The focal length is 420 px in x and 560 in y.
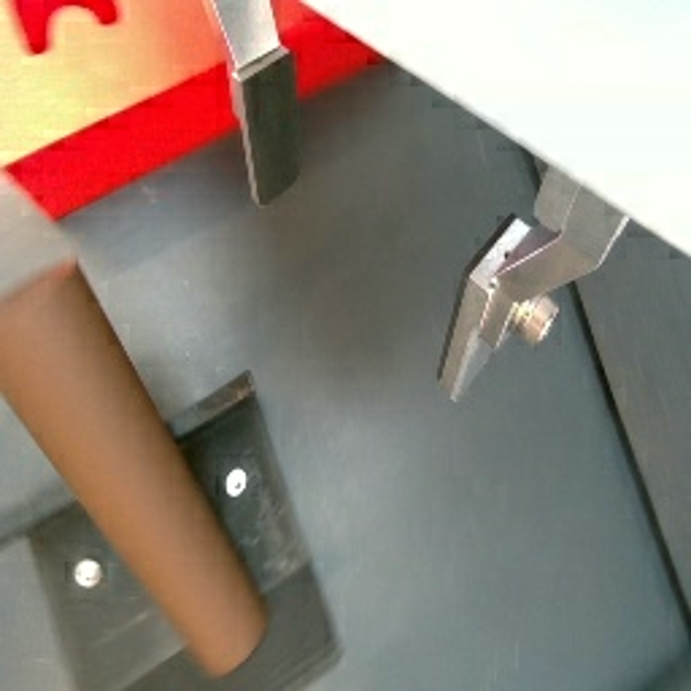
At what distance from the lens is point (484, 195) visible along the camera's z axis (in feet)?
0.894

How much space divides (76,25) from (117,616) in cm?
20.7

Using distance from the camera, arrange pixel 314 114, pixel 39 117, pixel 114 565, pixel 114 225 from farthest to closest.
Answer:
pixel 314 114 → pixel 114 225 → pixel 114 565 → pixel 39 117

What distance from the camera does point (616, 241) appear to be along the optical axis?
0.253 metres

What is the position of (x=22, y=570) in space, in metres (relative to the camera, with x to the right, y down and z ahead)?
(-0.153, 0.083, 0.203)

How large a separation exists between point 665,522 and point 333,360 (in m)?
0.221

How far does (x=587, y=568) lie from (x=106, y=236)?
318mm

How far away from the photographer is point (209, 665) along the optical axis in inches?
7.50

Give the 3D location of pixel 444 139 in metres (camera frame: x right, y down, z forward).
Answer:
(0.069, -0.100, 0.272)

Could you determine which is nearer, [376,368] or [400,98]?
[376,368]

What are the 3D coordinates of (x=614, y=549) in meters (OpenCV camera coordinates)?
(0.174, 0.097, 0.263)

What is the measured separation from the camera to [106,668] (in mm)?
200

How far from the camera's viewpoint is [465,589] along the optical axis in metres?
0.243

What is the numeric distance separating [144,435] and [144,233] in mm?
119

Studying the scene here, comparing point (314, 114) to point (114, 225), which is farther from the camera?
point (314, 114)

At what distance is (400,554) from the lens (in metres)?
0.238

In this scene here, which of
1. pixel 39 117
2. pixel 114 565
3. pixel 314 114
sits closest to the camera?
pixel 39 117

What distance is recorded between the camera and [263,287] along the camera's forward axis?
0.240m

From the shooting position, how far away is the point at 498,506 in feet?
0.825

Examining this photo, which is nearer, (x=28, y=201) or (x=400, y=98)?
(x=28, y=201)

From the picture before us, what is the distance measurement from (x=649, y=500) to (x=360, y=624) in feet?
0.634

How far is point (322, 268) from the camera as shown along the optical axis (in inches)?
9.75

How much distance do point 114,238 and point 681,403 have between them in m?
0.333
